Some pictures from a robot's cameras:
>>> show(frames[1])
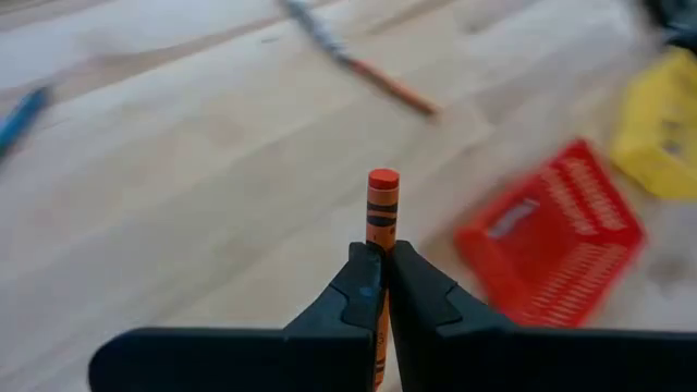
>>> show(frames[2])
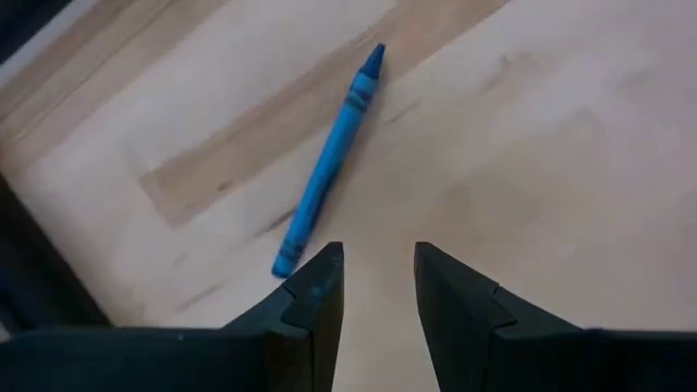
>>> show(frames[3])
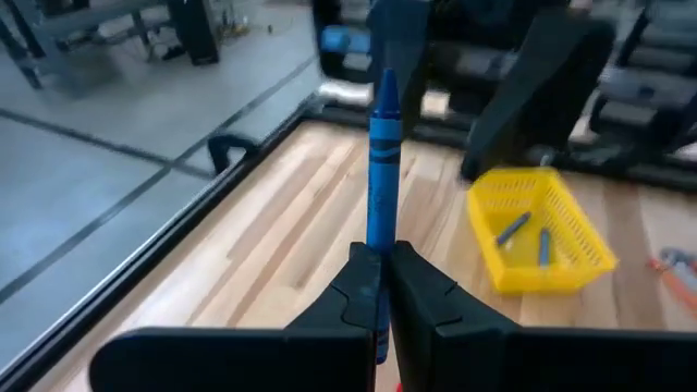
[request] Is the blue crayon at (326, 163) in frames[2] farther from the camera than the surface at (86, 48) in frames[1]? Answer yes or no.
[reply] No.
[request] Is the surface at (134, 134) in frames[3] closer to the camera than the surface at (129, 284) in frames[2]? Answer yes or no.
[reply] No.
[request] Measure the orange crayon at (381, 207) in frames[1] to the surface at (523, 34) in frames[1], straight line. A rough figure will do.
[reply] Around 41cm.
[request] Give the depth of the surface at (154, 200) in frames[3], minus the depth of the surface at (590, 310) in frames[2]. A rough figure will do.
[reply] 178cm.
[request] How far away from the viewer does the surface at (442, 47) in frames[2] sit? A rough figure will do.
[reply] Around 12cm.
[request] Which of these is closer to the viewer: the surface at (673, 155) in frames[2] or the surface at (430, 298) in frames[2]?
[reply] The surface at (430, 298) in frames[2].
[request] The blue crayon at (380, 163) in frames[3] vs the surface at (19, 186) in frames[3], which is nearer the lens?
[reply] The blue crayon at (380, 163) in frames[3].
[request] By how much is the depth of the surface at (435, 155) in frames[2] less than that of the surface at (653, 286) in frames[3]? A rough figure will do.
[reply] 25cm.
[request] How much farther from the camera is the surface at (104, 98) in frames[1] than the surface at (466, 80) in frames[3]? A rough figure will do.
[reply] 6cm.
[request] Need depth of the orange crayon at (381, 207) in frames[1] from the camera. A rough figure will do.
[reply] Around 10cm.
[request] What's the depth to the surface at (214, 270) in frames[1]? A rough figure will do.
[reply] Around 24cm.
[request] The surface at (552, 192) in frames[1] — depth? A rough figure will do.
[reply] Around 35cm.
